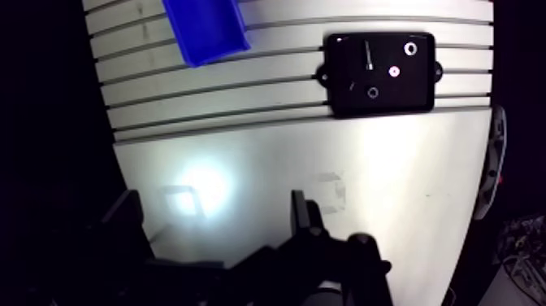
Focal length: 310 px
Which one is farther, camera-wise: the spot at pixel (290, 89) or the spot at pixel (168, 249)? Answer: the spot at pixel (168, 249)
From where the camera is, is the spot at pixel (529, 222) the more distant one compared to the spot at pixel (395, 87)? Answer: yep
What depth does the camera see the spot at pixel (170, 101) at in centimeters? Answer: 55.7cm
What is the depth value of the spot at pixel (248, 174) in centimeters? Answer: 60.8cm
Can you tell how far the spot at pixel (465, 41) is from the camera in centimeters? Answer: 48.0cm
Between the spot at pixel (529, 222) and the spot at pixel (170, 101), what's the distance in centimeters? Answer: 253.2cm
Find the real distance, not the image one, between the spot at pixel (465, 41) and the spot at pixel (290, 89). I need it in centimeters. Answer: 36.2cm
